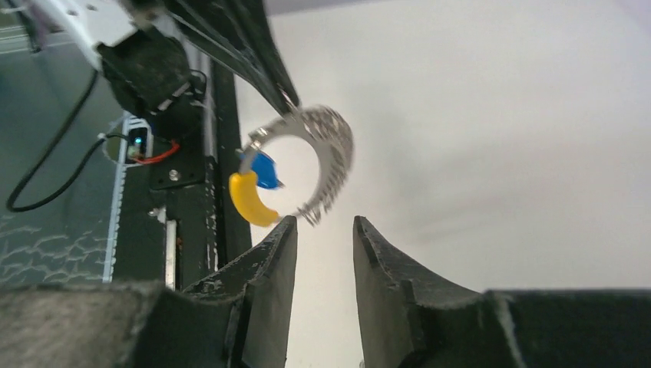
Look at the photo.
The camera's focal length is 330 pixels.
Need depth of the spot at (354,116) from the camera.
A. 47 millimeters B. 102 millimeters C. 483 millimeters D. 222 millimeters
C.

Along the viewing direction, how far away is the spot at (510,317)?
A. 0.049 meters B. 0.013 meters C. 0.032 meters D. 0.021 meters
C.

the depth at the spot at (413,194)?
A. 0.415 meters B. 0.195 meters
A.

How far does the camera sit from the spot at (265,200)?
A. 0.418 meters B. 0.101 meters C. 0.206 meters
A.

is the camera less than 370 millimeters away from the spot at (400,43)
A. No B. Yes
A.

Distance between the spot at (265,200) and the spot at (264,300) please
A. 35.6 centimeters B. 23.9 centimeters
A.

